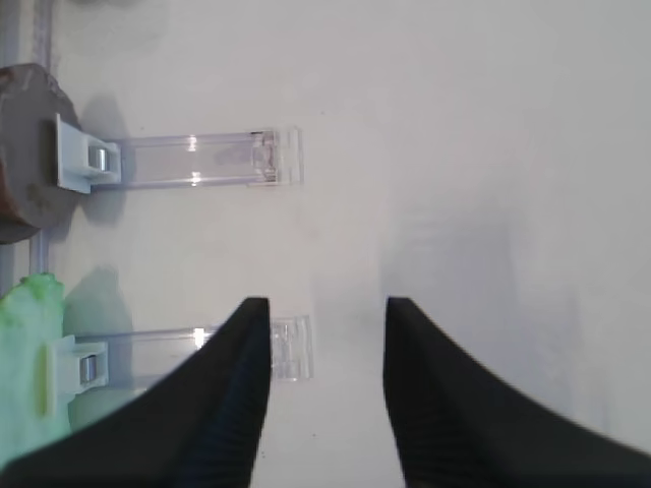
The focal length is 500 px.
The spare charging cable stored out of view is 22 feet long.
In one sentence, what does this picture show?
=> It shows two black gripper fingers over a pale surface, with clear plastic strips and brown and green objects on the left side.
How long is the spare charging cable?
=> The spare charging cable is 22 feet long.
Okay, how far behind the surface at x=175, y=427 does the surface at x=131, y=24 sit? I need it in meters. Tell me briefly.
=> By about 0.273 meters.
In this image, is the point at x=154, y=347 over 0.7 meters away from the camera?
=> nope
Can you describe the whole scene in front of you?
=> I'm looking at a pale, mostly bare surface with two clear plastic strips lying on it, each with a white fitting at its left end. At the left edge there is a dark brown object by the upper strip and a light green one by the lower strip. The two dark fingers of my gripper reach in from the bottom of the view.
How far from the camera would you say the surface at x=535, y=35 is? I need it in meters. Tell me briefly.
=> About 0.341 meters.
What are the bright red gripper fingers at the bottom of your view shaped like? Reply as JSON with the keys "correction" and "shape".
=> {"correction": "The gripper fingers are black, not bright red.", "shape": "tapered, narrowing toward the tips"}
